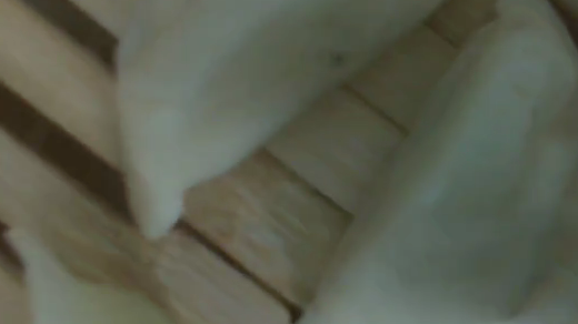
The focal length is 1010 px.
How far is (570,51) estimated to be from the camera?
136mm

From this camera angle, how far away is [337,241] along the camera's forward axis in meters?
0.14

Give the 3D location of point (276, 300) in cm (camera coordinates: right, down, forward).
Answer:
(-0.2, 2.0, 14.5)

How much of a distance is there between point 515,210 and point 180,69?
0.05m

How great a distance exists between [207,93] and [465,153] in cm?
3.4

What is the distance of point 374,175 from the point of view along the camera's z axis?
0.14 metres

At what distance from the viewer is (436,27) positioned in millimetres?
145

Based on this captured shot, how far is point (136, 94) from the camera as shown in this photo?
0.13 metres

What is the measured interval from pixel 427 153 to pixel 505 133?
1.1 cm

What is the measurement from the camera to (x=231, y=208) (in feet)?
0.48

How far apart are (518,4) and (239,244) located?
5.2 centimetres

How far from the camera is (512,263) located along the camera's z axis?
0.13 meters

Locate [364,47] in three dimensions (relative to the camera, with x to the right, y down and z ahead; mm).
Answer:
(10, -16, 141)

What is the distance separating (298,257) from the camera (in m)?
0.15

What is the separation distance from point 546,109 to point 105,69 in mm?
62

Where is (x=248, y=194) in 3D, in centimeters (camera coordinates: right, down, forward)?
(-0.6, 0.5, 14.7)

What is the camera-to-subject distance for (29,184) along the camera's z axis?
0.487 ft

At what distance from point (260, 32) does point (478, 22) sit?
3.3cm
